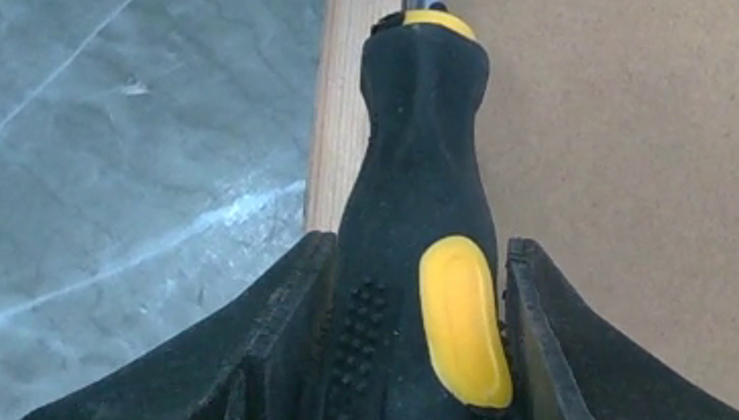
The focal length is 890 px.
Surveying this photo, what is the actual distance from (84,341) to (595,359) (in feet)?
0.377

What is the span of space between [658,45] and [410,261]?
0.096m

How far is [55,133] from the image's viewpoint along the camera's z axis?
0.602ft

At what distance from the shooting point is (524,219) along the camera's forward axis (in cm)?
17.2

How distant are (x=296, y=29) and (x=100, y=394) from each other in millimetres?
117

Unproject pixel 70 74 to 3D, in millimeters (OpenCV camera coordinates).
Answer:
(-61, -28, 186)

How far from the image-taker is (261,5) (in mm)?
190

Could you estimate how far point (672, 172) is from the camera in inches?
6.87

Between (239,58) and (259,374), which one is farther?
(239,58)

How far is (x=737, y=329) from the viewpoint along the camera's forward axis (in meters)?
0.169

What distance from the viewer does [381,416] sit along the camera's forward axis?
0.102 metres

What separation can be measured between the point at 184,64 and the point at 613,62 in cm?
9.0

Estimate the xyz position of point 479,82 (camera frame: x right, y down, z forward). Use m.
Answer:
(0.017, -0.020, 0.137)

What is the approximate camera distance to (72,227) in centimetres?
18.0

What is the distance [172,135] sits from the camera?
0.184 m

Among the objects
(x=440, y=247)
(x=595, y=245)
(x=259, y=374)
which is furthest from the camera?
(x=595, y=245)

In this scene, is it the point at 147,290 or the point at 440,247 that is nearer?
the point at 440,247

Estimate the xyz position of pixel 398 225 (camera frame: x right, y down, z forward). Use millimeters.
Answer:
(4, 2, 117)

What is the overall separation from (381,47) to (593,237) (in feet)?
0.207

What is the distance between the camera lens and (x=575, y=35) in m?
0.180

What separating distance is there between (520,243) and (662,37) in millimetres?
69

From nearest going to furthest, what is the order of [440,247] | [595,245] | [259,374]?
[259,374] → [440,247] → [595,245]
